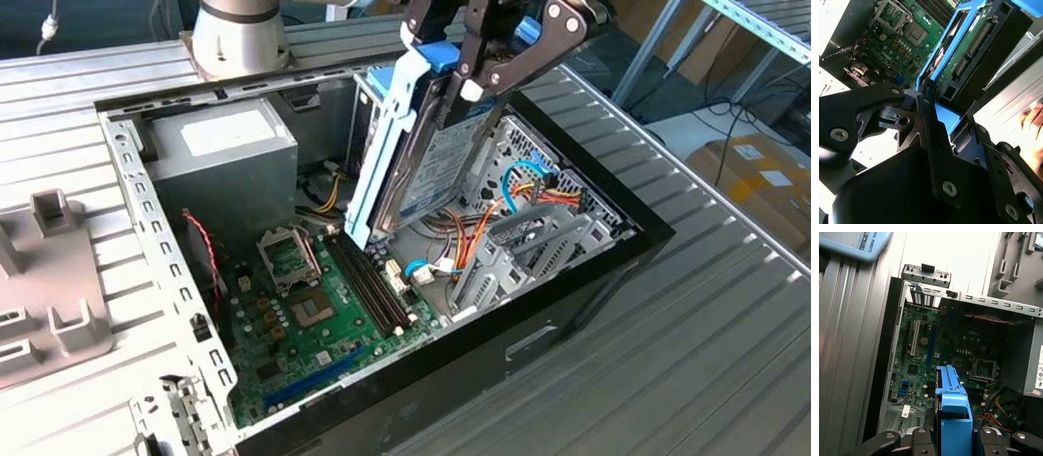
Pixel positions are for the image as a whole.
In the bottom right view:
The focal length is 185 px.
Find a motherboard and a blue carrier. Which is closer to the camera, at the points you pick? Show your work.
Motherboard: at (930, 358), depth ≈ 44.9 cm
Blue carrier: at (954, 418), depth ≈ 12.2 cm
Compare the depths: 12.2 < 44.9
Closer to the camera: blue carrier
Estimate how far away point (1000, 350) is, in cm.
45.6
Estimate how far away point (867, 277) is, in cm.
45.7
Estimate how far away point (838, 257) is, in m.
0.449
